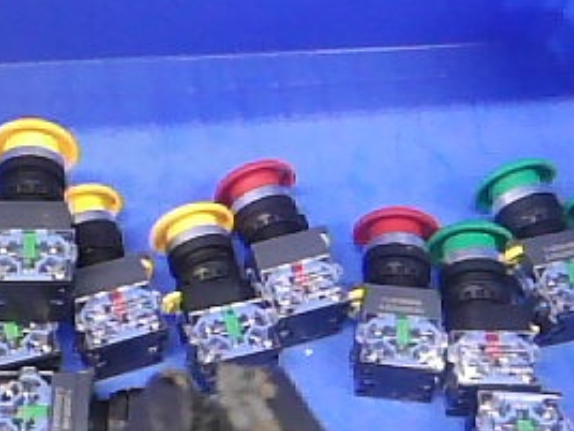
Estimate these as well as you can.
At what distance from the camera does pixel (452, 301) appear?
Roughly 44.2 cm from the viewpoint.
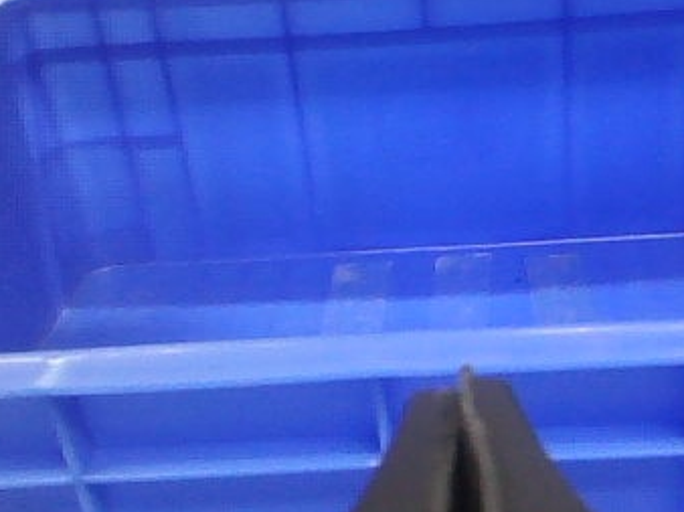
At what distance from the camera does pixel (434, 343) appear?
Roughly 20.7 cm from the viewpoint.
